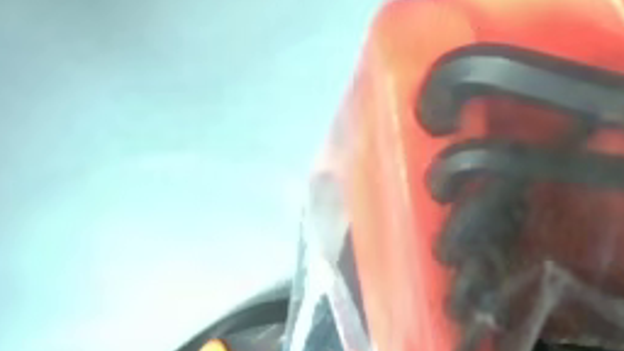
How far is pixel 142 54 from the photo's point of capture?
127 millimetres

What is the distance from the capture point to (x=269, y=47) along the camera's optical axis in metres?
0.122

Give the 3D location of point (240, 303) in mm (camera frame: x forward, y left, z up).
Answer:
(128, 11, -20)

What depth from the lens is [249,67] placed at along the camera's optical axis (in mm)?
123

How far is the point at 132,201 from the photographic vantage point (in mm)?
131

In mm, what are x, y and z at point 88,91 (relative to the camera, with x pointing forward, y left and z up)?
(130, 34, 13)

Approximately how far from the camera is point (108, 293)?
0.442ft

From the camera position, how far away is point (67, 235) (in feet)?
0.442

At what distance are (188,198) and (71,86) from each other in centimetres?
2.5

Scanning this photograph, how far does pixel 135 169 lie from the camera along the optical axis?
13.0cm

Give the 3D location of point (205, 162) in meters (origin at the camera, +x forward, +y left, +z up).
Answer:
(0.127, 0.016, 0.002)

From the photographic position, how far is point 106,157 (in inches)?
5.16

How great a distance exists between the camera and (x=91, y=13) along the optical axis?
0.126 metres
